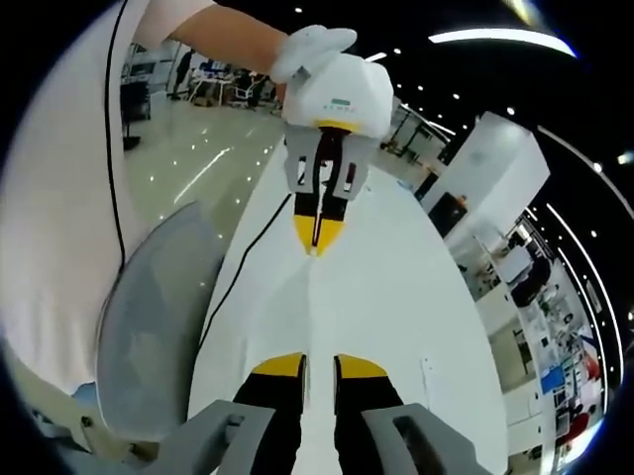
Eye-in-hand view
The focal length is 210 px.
Q: Distance of pixel x=329, y=140 from the lens? Measure in metres.
A: Approximately 0.18 metres.
Q: Distance of pixel x=268, y=99 from the lens? Measure in metres.
A: Approximately 4.11 metres.
Q: Distance of pixel x=247, y=126 from the lens? Measure in metres.
A: Approximately 3.97 metres.
